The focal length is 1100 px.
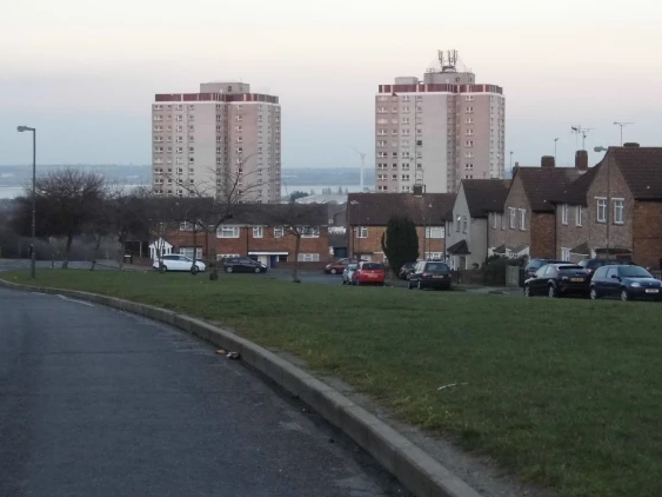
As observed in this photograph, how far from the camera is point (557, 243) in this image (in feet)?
210

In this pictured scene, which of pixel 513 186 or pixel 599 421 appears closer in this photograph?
pixel 599 421

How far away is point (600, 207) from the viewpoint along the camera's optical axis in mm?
57706

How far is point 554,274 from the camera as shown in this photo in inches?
1611

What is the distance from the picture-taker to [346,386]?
1129 cm

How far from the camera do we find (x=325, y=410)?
35.0ft

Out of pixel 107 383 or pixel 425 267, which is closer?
pixel 107 383

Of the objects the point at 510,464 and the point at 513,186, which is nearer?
the point at 510,464

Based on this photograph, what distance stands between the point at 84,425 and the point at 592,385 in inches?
184

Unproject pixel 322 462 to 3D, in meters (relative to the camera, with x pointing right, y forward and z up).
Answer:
(-0.06, 8.76, -1.69)

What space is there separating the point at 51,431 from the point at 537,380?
4.49 m

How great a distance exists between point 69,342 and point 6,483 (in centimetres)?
993

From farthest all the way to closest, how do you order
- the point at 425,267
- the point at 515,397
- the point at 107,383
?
the point at 425,267 → the point at 107,383 → the point at 515,397

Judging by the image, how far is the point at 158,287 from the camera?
3271 cm

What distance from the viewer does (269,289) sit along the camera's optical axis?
3101cm

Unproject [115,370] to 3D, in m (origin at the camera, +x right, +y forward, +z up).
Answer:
(-2.72, 14.09, -1.54)

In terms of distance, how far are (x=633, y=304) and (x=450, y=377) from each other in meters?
12.8

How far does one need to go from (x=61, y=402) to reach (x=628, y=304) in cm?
1393

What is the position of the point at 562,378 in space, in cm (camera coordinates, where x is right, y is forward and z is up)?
(221, 1044, -124)

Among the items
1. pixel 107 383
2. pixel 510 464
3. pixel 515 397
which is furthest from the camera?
pixel 107 383

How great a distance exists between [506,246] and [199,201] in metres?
21.2

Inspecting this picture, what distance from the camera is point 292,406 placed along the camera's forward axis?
11.3m

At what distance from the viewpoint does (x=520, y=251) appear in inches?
2651
